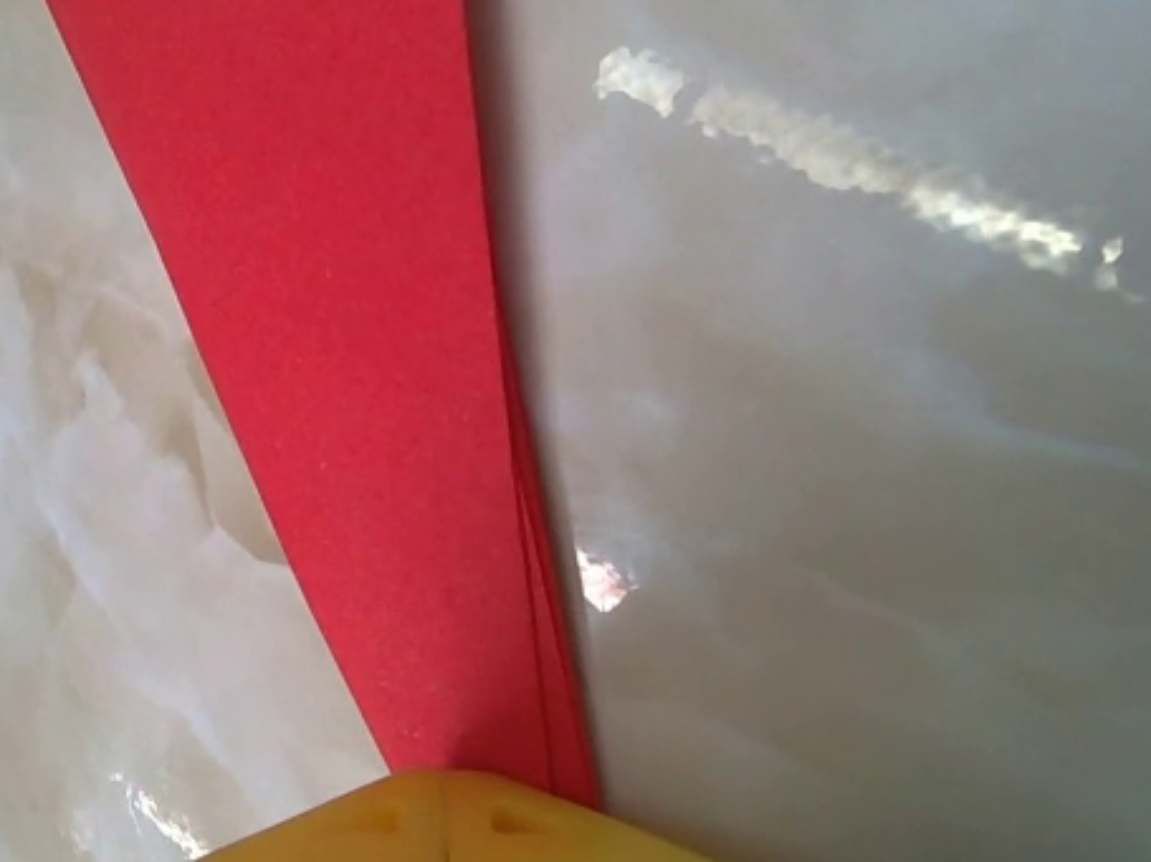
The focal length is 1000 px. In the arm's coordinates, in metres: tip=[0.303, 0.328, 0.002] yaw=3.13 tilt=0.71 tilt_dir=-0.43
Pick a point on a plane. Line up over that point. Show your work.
Plane: at (299, 206)
Going straight down, the gripper lands at: (458, 818)
Offset right in the picture ≈ -0.012 m
Offset up in the picture ≈ 0.056 m
Picture right, in the arm's axes = (cos(yaw), sin(yaw)) = (cos(3.13), sin(3.13)) = (-1.000, 0.012)
Picture up, in the arm's axes = (-sin(yaw), cos(yaw)) = (-0.012, -1.000)
Move = offset right · picture right + offset up · picture up = -0.012 · (-1.000, 0.012) + 0.056 · (-0.012, -1.000) = (0.011, -0.056) m
Goal = tip + move = (0.303, 0.328) + (0.011, -0.056) = (0.314, 0.272) m
Distance to move = √(0.011² + (-0.056)²) = 0.057 m
Lined up already (within 0.02 m)? 0.057 ≥ 0.02, so no
